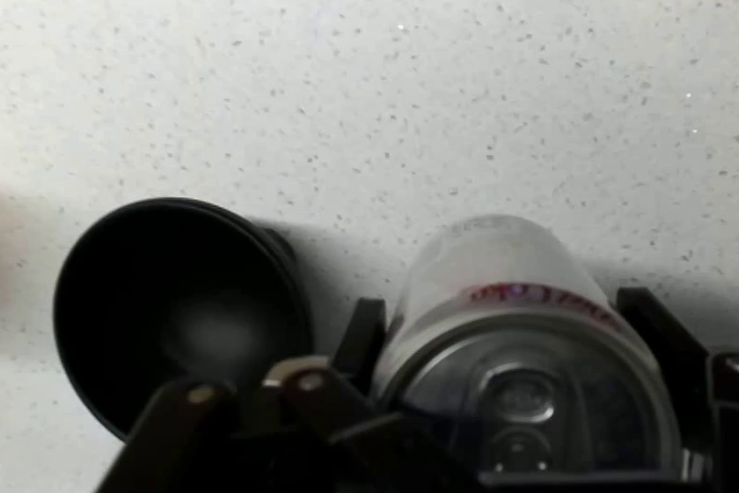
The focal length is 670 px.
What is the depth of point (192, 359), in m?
0.348
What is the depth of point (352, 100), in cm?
32.1
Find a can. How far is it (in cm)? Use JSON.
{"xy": [517, 365], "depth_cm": 11.5}
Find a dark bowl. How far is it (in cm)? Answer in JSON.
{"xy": [179, 307], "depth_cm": 34.1}
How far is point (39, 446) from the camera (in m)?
0.396
